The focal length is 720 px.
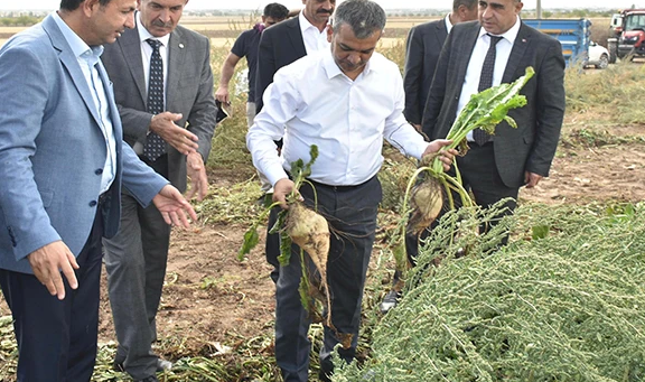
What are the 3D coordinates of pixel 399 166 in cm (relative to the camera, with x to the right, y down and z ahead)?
(65, -21, 613)

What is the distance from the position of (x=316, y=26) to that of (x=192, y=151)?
1.61 metres

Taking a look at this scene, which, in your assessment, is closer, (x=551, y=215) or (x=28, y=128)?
(x=28, y=128)

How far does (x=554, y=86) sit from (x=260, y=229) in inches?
105

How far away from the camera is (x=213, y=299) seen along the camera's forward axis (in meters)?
4.21

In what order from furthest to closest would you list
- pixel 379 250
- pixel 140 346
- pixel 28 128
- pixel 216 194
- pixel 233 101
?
pixel 233 101 > pixel 216 194 > pixel 379 250 > pixel 140 346 > pixel 28 128

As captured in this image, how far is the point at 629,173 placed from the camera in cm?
790

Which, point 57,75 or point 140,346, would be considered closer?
point 57,75

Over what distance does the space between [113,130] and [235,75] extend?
18.7 ft

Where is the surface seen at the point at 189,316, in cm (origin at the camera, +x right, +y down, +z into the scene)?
(-73, 69, 394)

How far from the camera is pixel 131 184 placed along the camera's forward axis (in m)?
2.62

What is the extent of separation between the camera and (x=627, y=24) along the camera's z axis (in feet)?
86.2

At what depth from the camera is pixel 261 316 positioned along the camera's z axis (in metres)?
3.93

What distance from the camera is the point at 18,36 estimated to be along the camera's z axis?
220cm

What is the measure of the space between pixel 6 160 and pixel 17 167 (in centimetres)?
4

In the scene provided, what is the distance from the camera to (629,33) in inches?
1003

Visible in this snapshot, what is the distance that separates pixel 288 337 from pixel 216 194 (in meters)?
3.72

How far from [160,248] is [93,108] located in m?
1.11

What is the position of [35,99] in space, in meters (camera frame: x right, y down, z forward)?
(-0.85, -0.27, 2.09)

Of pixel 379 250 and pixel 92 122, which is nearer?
pixel 92 122

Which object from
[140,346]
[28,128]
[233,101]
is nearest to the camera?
[28,128]

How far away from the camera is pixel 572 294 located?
180 cm

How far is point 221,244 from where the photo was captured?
524 cm
